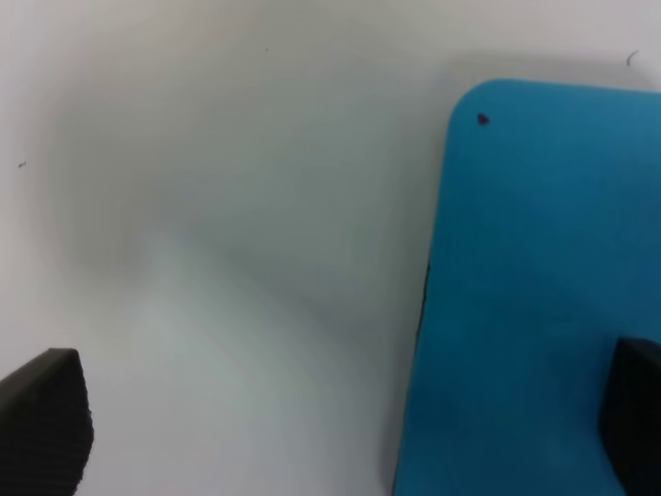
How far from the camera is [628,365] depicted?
0.11 m

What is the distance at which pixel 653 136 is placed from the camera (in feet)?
0.41

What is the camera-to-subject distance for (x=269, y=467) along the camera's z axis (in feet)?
0.49

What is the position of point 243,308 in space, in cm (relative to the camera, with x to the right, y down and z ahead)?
(-2.1, 1.4, 15.3)

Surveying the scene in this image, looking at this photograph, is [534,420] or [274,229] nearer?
[534,420]

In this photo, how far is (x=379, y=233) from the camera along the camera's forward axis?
144 mm

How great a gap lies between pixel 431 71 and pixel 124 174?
0.269 ft

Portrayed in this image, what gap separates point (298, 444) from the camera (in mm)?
148

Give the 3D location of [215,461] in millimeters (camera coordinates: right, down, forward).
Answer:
(-28, 51, 153)

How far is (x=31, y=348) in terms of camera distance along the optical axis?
16.9 cm

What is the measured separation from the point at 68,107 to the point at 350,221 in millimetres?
84

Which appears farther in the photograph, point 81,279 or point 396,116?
point 81,279

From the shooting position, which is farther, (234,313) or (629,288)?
(234,313)

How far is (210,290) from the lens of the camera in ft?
0.51

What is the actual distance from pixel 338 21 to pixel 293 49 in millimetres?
12

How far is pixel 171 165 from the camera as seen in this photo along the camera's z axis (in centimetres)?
15.9

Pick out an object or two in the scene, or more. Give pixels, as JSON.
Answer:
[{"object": "eraser", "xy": [527, 290]}]

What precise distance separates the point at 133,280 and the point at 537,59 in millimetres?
110
